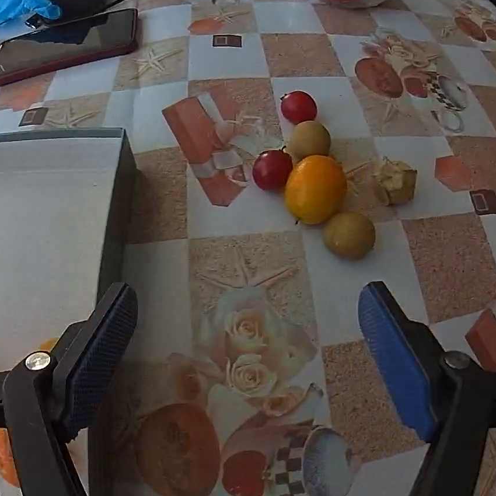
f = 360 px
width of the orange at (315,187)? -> 3.1 cm
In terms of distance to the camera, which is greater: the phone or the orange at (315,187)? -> The phone
